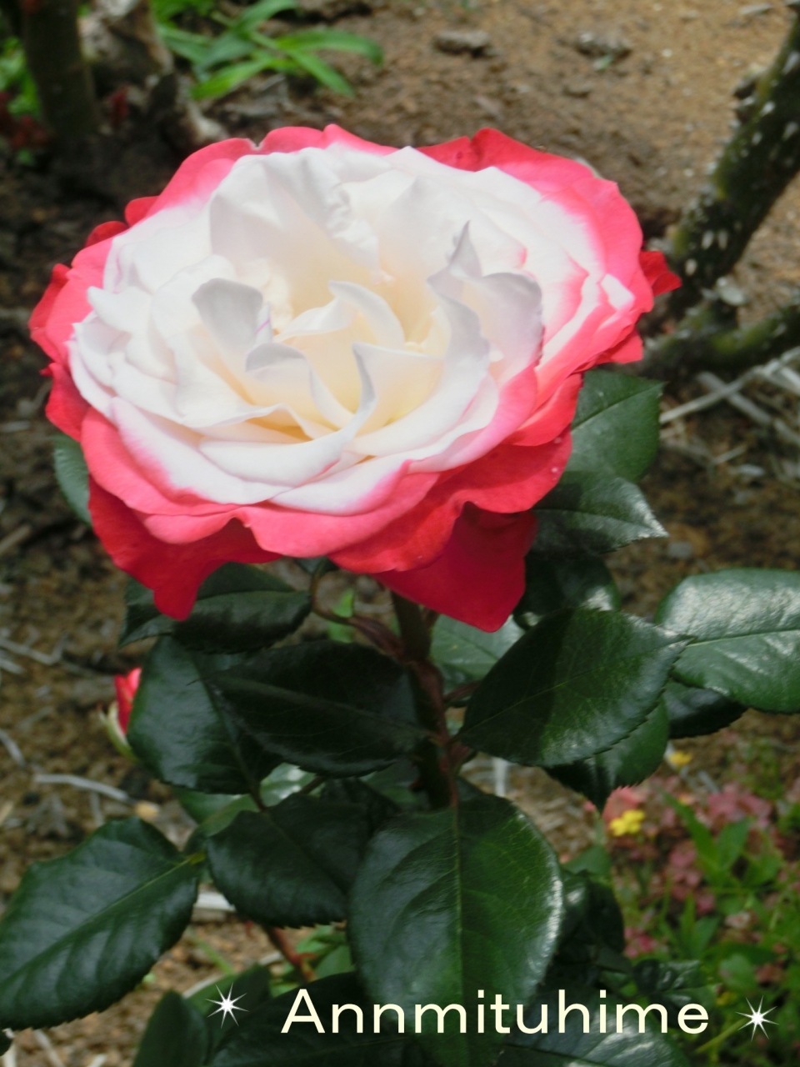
I want to know how far the glossy green leaf @ column 570, row 687 is from the camera.
30.3 cm
